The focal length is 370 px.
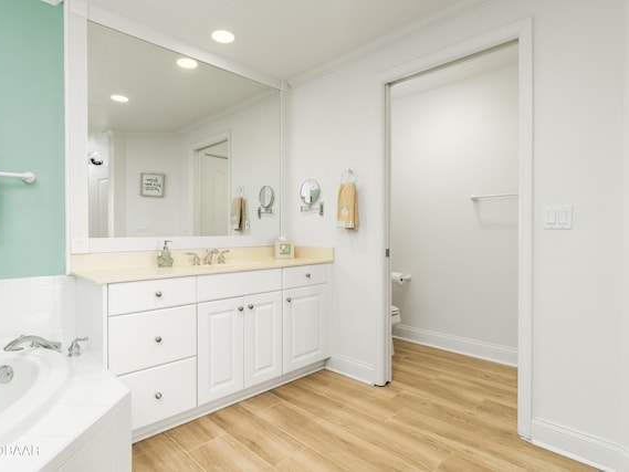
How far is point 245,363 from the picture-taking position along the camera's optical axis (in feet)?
7.54

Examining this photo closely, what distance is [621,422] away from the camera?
5.38 feet

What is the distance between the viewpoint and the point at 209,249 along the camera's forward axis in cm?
270

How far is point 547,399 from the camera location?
73.6 inches

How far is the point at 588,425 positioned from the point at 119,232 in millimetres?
2694

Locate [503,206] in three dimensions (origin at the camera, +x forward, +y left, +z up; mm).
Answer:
(3095, -1563, 247)

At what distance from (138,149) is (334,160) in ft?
4.59

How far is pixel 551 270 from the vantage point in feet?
6.10

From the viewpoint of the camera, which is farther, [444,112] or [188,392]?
[444,112]

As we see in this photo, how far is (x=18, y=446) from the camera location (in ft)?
3.10

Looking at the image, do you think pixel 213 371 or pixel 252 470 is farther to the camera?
pixel 213 371

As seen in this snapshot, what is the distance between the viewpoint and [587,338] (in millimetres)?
1751

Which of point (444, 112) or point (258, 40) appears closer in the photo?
point (258, 40)

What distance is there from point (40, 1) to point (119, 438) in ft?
7.39

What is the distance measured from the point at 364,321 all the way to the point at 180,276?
4.46 ft

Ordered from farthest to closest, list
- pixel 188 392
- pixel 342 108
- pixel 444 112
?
pixel 444 112 > pixel 342 108 > pixel 188 392

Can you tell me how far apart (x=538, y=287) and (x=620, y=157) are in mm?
688

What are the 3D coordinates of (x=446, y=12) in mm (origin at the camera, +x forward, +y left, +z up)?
(2191, -772, 1315)

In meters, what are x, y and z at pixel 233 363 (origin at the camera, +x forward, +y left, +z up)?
(2.23, 0.49, -0.77)

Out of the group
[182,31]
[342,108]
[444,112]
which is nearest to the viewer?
[182,31]

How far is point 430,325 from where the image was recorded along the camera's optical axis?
353cm

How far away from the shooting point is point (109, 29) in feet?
7.18

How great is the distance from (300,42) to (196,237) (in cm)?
155
